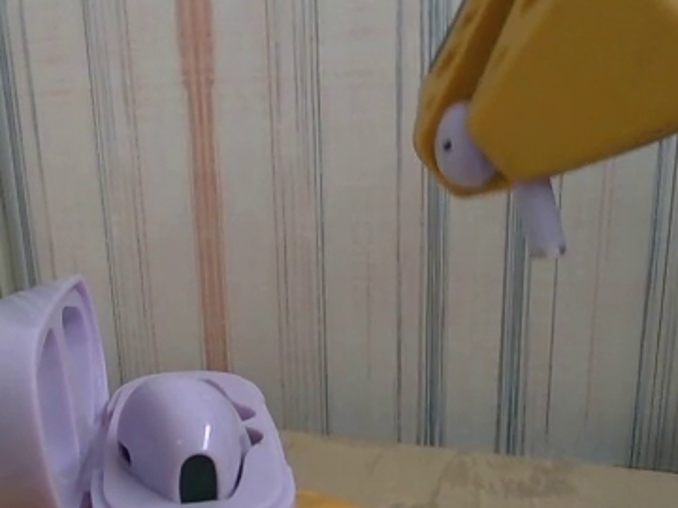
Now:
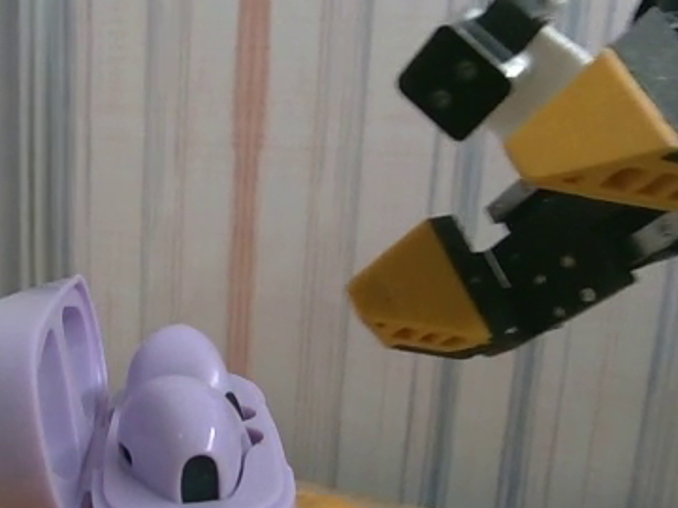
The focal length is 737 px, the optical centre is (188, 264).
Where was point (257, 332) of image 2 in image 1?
[231, 280]
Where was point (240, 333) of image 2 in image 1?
[214, 283]
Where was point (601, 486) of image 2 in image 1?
[604, 401]
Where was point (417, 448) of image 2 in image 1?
[409, 383]
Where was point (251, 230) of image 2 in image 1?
[212, 173]
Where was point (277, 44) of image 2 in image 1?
out of view
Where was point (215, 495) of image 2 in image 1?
on the gripper
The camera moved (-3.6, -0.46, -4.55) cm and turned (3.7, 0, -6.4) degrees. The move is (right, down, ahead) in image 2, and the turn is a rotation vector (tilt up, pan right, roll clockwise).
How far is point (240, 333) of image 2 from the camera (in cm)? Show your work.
In image 1: (214, 283)
Lens distortion: small
With the camera's turn undone = (214, 283) rotated by (-3.7, 0, 6.4) degrees = (209, 333)
Disparity in x = 209 - 240 = -31 px
Pixels from centre = 209 - 188 = 21 px
Depth = (focal length * move right - pixels from centre * move ahead) / disparity = (737 * (-3.6) - 21 * (-4.55)) / (-31) = (-2653.2 - (-95.55)) / (-31) = -2557.65 / (-31) = 82.5 cm
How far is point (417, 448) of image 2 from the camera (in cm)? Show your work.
In image 1: (409, 383)
Lens distortion: small
With the camera's turn undone = (409, 383) rotated by (-3.7, 0, 6.4) degrees = (395, 457)
Disparity in x = 395 - 417 = -22 px
Pixels from centre = 395 - 188 = 207 px
Depth = (focal length * move right - pixels from centre * move ahead) / disparity = (737 * (-3.6) - 207 * (-4.55)) / (-22) = (-2653.2 - (-941.85)) / (-22) = -1711.35 / (-22) = 77.8 cm
